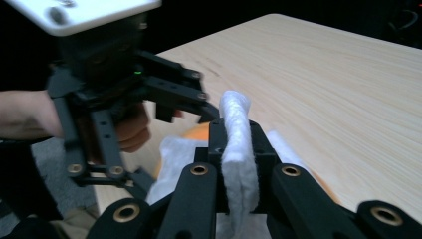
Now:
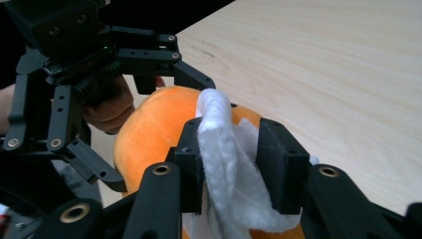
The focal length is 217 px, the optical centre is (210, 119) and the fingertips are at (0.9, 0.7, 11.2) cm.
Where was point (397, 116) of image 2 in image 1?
[383, 160]
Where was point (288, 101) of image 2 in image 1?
[288, 131]
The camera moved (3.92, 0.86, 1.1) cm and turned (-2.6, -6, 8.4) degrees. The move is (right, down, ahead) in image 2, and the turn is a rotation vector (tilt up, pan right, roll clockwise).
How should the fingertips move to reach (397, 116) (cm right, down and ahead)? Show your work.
Same point in image 1: (383, 160)
Lens distortion: small
Without the rotation = (383, 160) rotated by (2.6, 6, -8.4) degrees = (427, 124)
Shift in x = 427 − 397 = 30 px
Pixels from centre = 427 − 210 = 217 px
Depth = (focal length × move right − pixels from centre × move ahead) ÷ shift = (217 × 3.92 − 217 × 1.1) ÷ 30 = (850.64 − 238.7) ÷ 30 = 611.94 ÷ 30 = 20.4 cm
Right of the camera ≈ 17.8 cm
Down from the camera ≈ -0.3 cm
Offset = (right, down, depth) − fingertips = (17.8, -0.3, 20.4) − (0.9, 0.7, 11.2) = (16.9, -1.0, 9.2) cm
Between the fingers? no
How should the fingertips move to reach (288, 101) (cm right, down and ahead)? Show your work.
Same point in image 1: (288, 131)
Lens distortion: small
Without the rotation = (288, 131) rotated by (2.6, 6, -8.4) degrees = (315, 108)
Shift in x = 315 − 288 = 27 px
Pixels from centre = 315 − 210 = 105 px
Depth = (focal length × move right − pixels from centre × move ahead) ÷ shift = (217 × 3.92 − 105 × 1.1) ÷ 27 = (850.64 − 115.5) ÷ 27 = 735.14 ÷ 27 = 27.2 cm
Right of the camera = (x − centre x) × depth ÷ focal length = (288 − 210) × 27.2 ÷ 217 = 9.8 cm
Down from the camera = (y − centre y) × depth ÷ focal length = (101 − 119) × 27.2 ÷ 217 = -2.3 cm
Offset = (right, down, depth) − fingertips = (9.8, -2.3, 27.2) − (0.9, 0.7, 11.2) = (8.9, -3.0, 16.0) cm
Between the fingers? no
